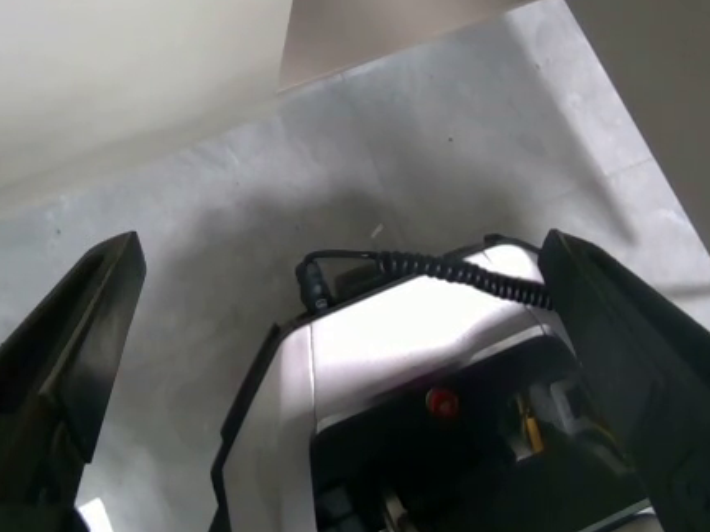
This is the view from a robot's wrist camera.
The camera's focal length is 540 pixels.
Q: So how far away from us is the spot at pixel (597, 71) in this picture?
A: 80.2 cm
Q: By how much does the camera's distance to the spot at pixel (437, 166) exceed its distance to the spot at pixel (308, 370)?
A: 27.1 cm
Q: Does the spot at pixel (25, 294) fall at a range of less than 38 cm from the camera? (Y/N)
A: N
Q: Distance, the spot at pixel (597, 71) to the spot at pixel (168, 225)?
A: 63.9 cm
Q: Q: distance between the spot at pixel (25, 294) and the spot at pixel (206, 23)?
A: 51.9 cm
